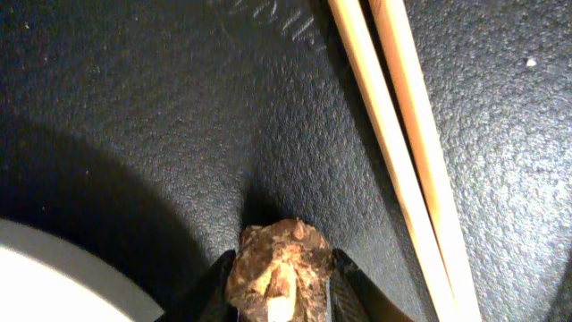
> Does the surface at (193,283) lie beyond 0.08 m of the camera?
Yes.
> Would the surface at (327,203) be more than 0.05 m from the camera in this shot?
Yes.
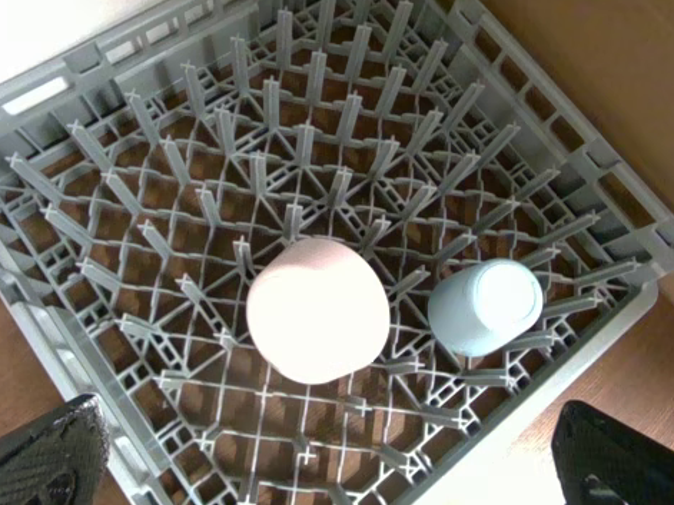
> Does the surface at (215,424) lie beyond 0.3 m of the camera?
Yes.
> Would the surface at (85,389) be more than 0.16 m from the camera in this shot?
Yes.
